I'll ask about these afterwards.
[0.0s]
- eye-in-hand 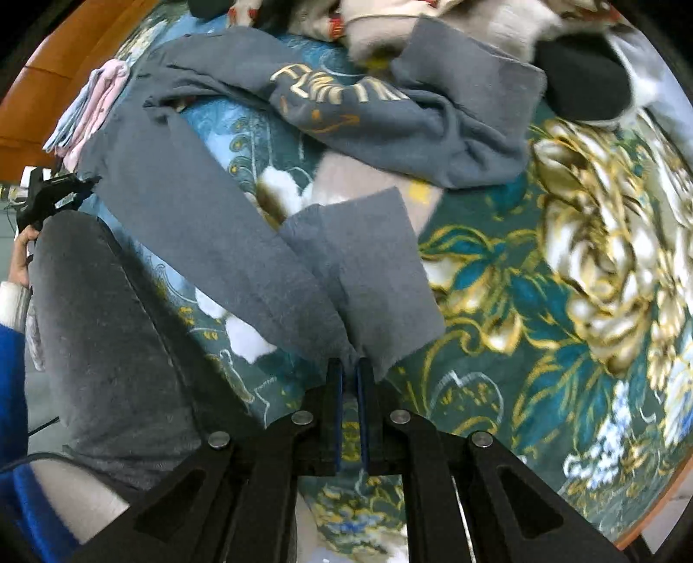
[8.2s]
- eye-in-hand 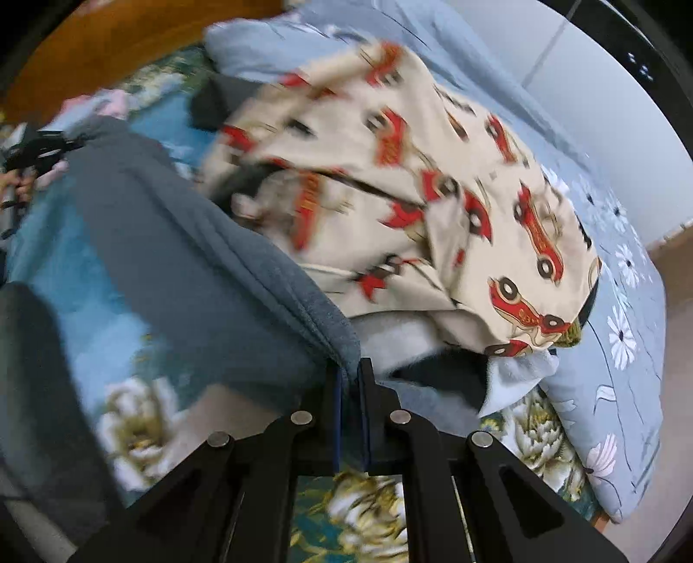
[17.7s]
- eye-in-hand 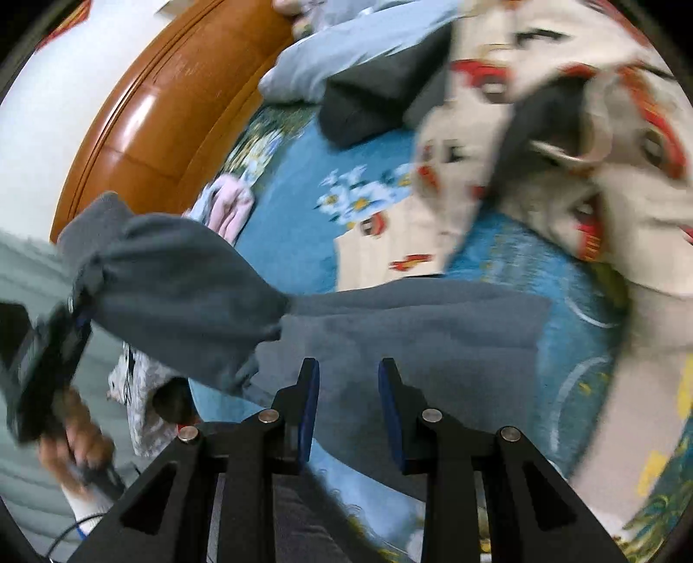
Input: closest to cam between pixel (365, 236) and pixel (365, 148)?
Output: pixel (365, 236)
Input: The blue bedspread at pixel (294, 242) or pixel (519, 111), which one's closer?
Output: pixel (519, 111)
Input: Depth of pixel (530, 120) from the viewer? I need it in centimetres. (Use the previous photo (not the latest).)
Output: 54.5 cm
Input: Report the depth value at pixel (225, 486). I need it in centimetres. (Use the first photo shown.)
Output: 4.5 cm
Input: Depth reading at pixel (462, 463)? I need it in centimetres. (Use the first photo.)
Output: 5.7 cm
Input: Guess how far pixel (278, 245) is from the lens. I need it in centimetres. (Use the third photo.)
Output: 38.5 cm
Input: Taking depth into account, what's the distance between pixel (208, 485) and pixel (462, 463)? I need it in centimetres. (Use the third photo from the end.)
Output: 6.5 cm
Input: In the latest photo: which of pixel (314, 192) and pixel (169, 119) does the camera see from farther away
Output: pixel (169, 119)
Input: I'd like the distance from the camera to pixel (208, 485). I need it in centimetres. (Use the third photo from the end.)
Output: 4.3 cm
